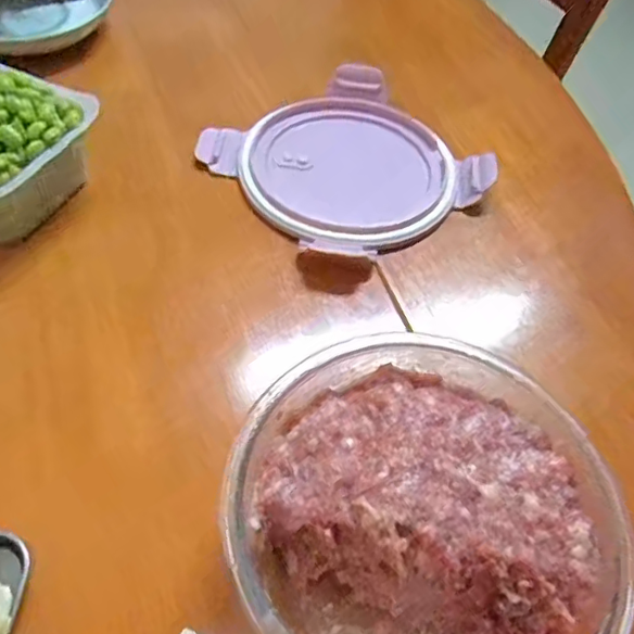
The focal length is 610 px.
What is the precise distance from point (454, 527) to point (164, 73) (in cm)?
43.1

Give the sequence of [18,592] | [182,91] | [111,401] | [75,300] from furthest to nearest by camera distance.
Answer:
[182,91] → [75,300] → [111,401] → [18,592]

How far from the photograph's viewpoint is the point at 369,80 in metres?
0.521

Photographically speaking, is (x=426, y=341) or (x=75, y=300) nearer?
(x=426, y=341)

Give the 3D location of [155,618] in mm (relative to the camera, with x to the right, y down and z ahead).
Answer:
(-75, 140, 286)

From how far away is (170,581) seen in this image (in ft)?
0.964

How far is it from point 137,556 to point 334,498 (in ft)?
0.357

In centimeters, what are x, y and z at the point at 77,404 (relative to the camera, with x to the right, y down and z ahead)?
(-13.2, 4.8, 33.8)

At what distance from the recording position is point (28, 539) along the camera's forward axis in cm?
29.4

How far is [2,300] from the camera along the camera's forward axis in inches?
14.75

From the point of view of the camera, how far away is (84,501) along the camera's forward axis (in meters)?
0.309

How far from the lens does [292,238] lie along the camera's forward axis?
426mm

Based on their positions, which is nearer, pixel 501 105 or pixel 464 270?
pixel 464 270

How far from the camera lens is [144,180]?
1.477 ft

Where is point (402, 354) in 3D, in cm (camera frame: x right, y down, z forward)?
(4.3, 1.9, 31.1)

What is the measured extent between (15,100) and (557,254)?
0.371m

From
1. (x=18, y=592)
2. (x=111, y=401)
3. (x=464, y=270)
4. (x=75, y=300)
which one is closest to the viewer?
(x=18, y=592)

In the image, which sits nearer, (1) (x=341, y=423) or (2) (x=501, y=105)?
(1) (x=341, y=423)

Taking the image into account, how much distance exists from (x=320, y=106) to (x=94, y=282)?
23.3 cm

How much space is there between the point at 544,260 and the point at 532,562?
0.232 metres

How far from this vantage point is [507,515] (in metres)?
0.263

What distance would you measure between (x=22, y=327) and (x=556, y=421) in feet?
0.982

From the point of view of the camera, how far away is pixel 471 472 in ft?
0.900
